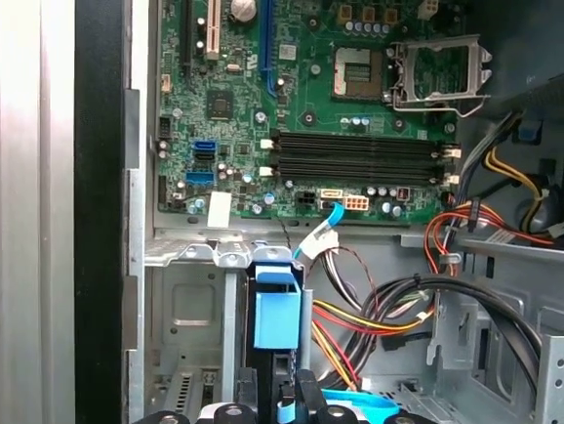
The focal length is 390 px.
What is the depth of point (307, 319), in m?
0.19
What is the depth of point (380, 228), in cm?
33.7
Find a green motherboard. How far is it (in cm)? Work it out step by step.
Pixel: (281, 119)
Endpoints: (160, 106), (453, 113)
Span in the image = √((453 − 160)² + (113 − 106)²) = 293 px
Actual span ≈ 24.1 cm
Distance = focal length × actual span ÷ span in the image = 390 × 24.1 ÷ 293 = 32.1 cm
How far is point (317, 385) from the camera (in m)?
0.14
